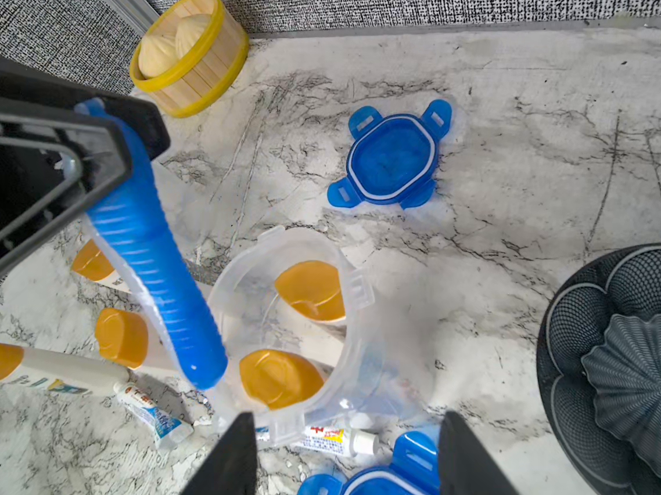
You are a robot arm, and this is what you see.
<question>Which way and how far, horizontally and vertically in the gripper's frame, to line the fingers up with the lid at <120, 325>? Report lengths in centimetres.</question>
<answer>14.4 cm left, 7.9 cm down</answer>
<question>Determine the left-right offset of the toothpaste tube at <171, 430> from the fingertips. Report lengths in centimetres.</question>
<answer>14.9 cm left</answer>
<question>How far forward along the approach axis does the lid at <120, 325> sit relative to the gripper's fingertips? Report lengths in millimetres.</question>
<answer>Approx. 126 mm</answer>
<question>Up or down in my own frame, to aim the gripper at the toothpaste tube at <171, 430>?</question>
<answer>Down</answer>
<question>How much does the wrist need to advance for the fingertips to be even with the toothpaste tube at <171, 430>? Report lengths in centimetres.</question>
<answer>Approx. 15.1 cm</answer>
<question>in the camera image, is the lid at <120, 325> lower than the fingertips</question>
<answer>No</answer>
